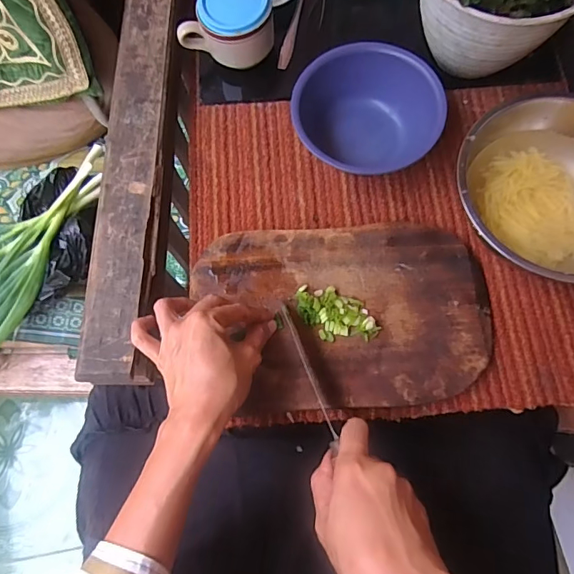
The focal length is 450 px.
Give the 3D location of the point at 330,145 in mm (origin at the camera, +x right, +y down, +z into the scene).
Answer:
(49, -159, 505)

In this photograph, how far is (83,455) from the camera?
528 mm

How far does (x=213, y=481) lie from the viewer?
0.445 m

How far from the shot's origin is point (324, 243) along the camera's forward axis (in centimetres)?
46.6

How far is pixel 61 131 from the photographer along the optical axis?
71.1 cm

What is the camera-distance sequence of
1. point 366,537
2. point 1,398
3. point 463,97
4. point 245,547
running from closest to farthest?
point 366,537
point 245,547
point 463,97
point 1,398

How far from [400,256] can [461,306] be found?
0.076 metres

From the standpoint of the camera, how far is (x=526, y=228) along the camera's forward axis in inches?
17.63

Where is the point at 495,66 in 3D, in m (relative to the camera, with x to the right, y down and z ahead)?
(0.222, -0.234, 0.476)

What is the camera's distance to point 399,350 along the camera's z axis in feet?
1.410

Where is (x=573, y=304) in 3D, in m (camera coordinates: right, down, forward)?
(0.285, 0.017, 0.452)

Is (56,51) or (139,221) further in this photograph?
(56,51)

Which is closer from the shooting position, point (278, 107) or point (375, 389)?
point (375, 389)

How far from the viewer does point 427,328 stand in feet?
1.429

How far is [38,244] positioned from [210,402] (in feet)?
1.494

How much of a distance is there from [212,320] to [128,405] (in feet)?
0.801

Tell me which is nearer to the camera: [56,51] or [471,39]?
[471,39]

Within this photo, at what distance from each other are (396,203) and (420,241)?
0.061m

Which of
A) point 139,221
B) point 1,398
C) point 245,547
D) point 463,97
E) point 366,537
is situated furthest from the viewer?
point 1,398

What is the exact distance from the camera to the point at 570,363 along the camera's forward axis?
1.425 feet

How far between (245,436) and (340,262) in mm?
214

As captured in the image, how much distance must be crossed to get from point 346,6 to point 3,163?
23.46 inches

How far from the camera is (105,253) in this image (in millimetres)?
449
